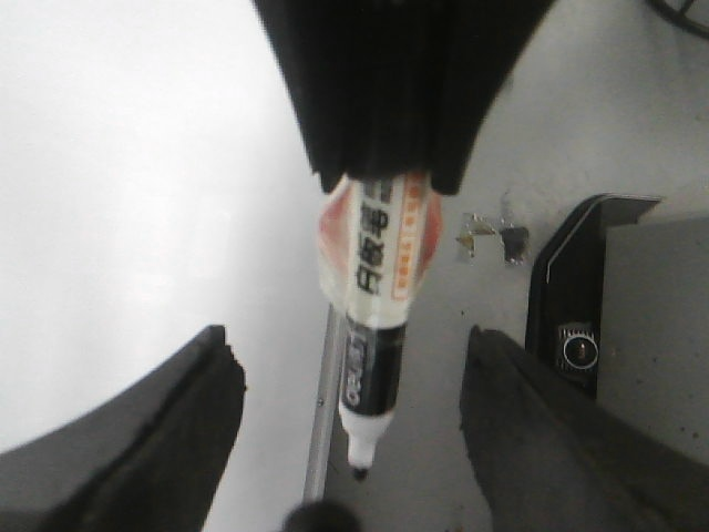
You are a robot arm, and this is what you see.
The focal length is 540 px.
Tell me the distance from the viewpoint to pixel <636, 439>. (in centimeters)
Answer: It's roughly 7.6 cm from the lens.
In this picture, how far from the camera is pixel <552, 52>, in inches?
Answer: Pixel <552, 52> sits about 42.8 in away.
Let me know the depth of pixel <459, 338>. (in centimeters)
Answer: About 103.1 cm.
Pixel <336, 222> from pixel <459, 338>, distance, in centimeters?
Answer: Somewhere around 95.4 cm.
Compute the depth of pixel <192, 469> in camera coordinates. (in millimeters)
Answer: Somewhere near 90 mm.
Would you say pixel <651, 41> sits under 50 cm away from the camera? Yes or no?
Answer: No.
